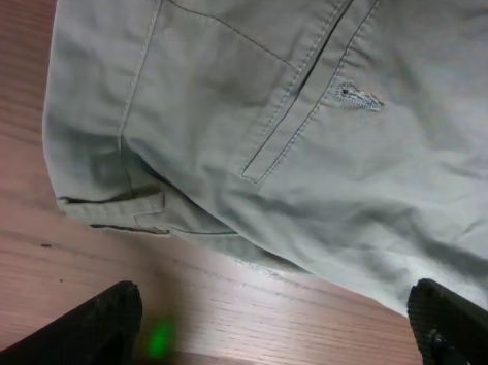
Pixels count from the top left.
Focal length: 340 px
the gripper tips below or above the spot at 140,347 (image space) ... Above.
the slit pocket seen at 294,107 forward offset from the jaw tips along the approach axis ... 11 cm.
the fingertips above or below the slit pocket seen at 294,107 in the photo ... Below.
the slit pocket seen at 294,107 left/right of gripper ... Right.
